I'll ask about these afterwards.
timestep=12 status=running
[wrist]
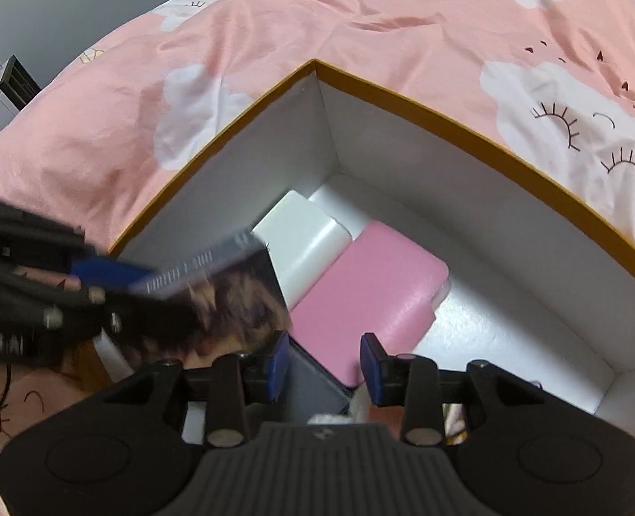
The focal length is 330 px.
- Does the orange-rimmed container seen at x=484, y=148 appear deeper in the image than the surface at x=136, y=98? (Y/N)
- N
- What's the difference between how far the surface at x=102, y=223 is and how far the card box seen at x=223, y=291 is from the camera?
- 107 mm
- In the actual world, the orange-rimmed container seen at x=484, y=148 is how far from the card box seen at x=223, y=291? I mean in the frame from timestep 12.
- 142 mm
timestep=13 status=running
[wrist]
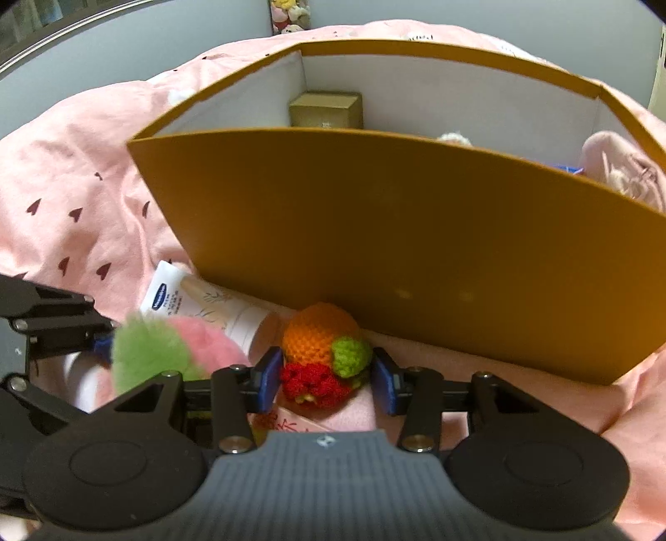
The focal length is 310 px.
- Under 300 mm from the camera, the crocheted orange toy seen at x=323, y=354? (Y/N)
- Y
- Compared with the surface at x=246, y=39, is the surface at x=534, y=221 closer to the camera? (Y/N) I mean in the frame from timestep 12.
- Y
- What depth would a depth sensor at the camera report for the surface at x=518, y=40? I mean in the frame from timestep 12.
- 266 mm
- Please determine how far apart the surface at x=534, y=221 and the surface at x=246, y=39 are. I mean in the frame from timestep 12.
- 323 mm
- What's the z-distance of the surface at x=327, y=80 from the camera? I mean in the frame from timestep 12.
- 191 mm
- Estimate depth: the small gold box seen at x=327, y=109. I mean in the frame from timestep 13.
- 254 mm
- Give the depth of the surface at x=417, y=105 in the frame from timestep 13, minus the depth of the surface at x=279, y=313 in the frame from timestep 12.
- 77 mm
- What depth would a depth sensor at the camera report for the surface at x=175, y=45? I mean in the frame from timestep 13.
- 1132 mm
